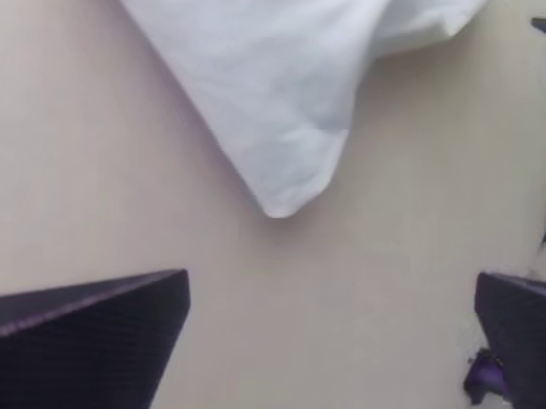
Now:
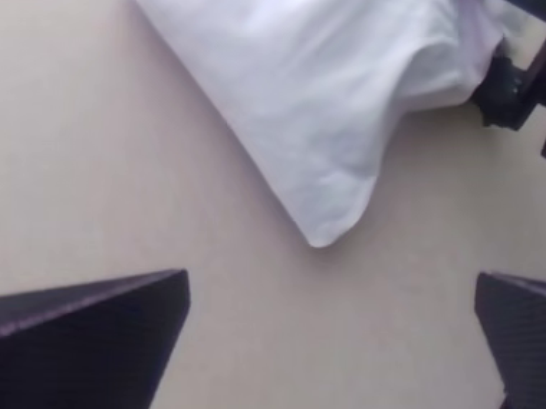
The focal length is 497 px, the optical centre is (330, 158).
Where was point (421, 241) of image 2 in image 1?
[388, 204]
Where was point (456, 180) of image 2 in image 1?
[424, 134]
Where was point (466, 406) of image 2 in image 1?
[431, 383]
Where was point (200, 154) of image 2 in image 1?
[133, 104]
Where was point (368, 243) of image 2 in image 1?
[331, 208]
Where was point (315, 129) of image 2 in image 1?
[280, 73]
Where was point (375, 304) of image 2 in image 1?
[339, 278]
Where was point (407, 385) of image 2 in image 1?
[373, 365]
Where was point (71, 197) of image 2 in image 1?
out of view
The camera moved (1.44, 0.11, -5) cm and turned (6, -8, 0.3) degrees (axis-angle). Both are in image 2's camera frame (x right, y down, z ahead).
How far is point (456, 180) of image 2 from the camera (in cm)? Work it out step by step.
Match in image 1: (424, 134)
Lens distortion: small
Corrected for the turn = (424, 134) rotated by (-6, 8, -0.3) degrees = (498, 186)
Parallax in x = 498 − 456 = 42 px
Pixels from centre = 498 − 330 = 168 px
Depth = (focal length × move right − pixels from centre × move ahead) ÷ parallax = (497 × 1.44 − 168 × (-5)) ÷ 42 = (715.68 − (-840)) ÷ 42 = 1555.68 ÷ 42 = 37.0 cm
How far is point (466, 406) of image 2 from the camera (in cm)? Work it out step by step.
Match in image 1: (431, 383)
Lens distortion: too large to triangulate
Estimated depth ≈ 38.1 cm
